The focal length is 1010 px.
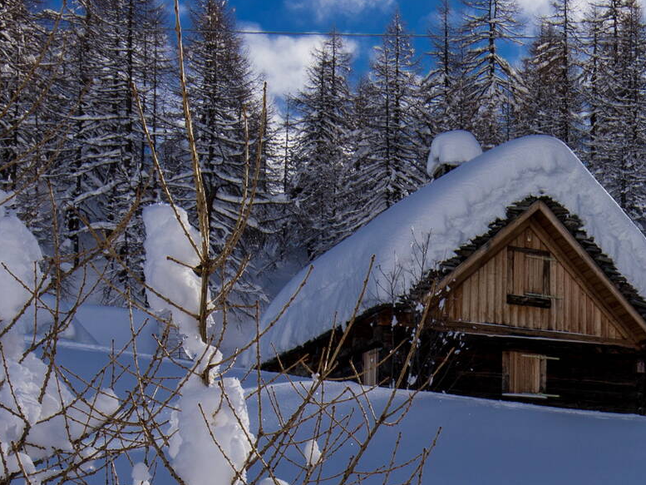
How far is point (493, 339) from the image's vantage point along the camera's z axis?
1610 centimetres

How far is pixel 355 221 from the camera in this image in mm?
35408

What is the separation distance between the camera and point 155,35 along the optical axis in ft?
112

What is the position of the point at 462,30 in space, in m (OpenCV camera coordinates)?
(5.33, -8.14, 38.82)

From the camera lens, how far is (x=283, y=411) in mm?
9400

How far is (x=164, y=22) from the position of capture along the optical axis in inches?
1511

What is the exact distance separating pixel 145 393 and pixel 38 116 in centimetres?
108

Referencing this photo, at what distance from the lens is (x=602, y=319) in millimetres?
16421

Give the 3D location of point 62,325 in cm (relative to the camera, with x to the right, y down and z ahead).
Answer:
(-65, 22, 293)

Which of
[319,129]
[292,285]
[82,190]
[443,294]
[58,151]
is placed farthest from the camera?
[319,129]

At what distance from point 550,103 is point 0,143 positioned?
112 ft

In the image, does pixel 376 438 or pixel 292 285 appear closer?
pixel 376 438

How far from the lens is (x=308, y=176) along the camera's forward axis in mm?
40056

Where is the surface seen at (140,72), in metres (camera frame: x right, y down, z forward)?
(-4.99, -4.93, 31.89)

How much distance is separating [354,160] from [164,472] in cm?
3186

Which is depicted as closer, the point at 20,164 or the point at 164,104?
the point at 20,164

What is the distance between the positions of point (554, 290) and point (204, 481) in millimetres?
14179

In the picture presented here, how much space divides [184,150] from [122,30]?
443cm

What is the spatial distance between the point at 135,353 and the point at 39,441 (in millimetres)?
401

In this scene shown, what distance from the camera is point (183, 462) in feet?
8.80

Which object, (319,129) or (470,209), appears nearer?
(470,209)

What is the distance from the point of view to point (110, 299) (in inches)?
1053

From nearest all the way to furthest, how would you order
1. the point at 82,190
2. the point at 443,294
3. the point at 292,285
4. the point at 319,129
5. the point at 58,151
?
the point at 58,151 → the point at 443,294 → the point at 292,285 → the point at 82,190 → the point at 319,129
